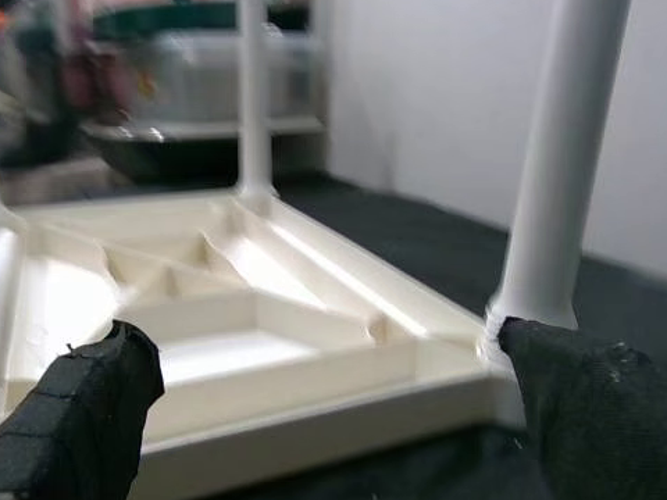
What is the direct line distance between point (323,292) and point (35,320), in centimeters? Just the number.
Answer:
22.8
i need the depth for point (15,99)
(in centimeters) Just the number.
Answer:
98.3
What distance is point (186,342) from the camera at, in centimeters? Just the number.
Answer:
40.2
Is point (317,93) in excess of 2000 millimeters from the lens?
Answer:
no
